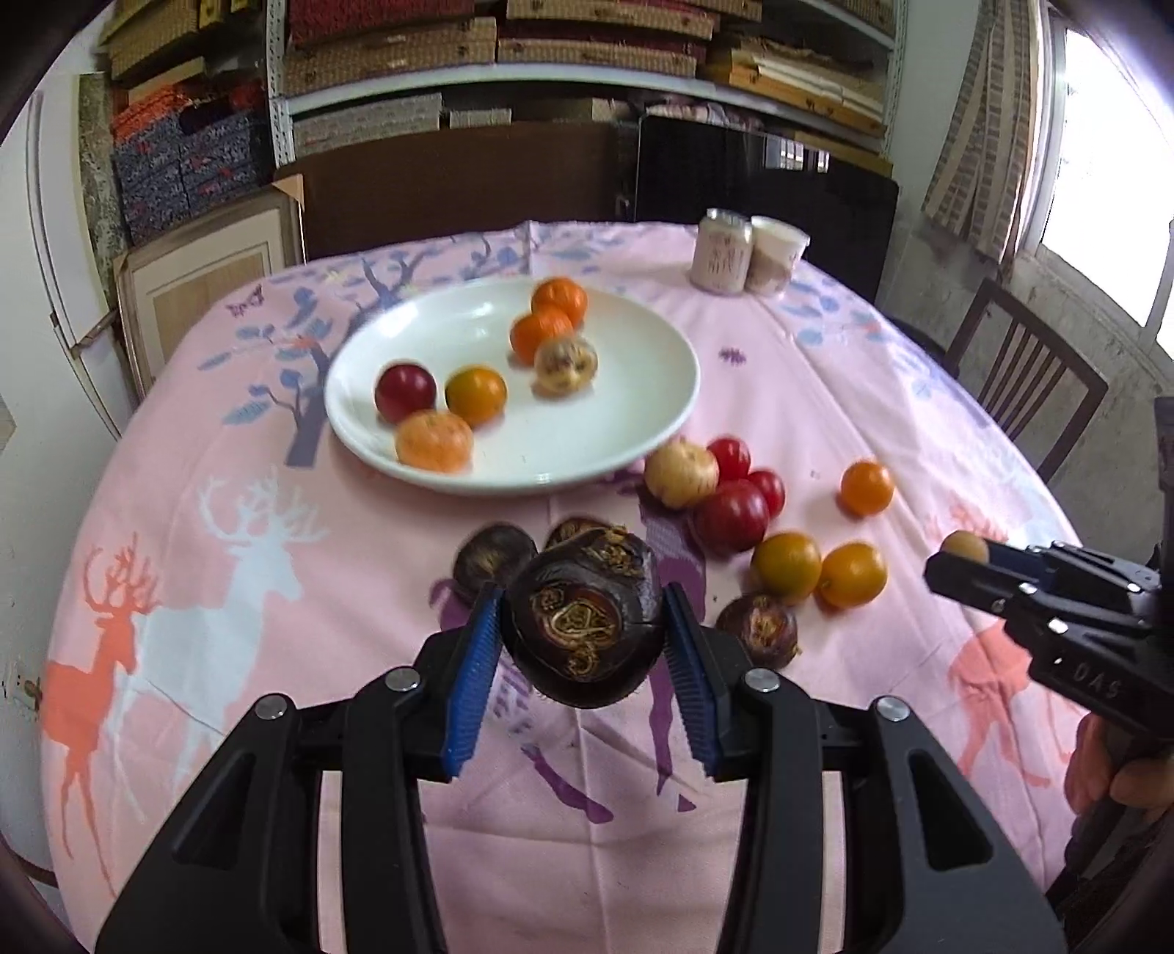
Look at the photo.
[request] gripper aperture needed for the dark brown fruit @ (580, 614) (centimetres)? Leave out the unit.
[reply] 4.0
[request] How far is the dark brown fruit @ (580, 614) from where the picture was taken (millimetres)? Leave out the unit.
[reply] 105
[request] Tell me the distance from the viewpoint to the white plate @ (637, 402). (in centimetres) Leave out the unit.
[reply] 30.2
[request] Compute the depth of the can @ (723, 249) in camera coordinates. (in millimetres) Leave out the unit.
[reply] 426
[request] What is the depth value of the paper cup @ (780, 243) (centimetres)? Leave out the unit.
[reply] 41.5
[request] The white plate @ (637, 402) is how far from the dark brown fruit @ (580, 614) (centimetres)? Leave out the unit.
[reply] 21.9
